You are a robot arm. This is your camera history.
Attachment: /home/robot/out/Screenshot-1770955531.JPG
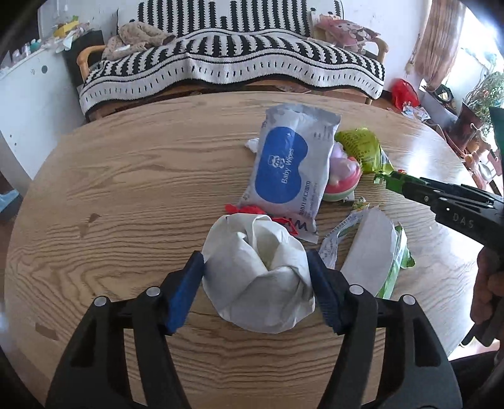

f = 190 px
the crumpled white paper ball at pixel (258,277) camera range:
86 mm
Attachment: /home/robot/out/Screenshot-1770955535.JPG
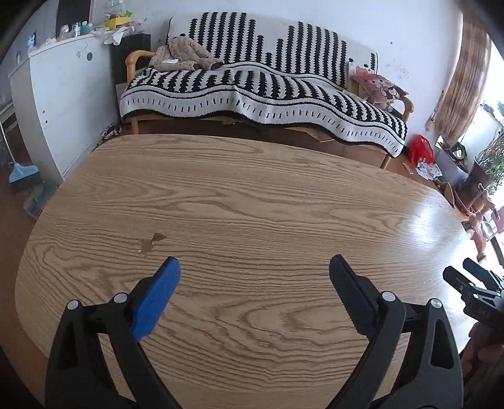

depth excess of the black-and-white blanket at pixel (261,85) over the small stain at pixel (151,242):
536 mm
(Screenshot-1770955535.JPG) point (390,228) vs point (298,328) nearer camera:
point (298,328)
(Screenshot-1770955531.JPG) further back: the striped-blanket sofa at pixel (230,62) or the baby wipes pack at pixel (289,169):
the striped-blanket sofa
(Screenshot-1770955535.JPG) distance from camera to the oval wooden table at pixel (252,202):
306 mm
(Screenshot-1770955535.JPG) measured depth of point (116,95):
1098 mm
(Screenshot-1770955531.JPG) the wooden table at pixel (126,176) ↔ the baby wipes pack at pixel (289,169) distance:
210 mm
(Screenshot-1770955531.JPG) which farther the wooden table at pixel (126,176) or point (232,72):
point (232,72)
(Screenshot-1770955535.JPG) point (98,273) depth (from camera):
184 mm
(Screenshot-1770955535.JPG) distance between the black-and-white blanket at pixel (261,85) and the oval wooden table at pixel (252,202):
714 mm
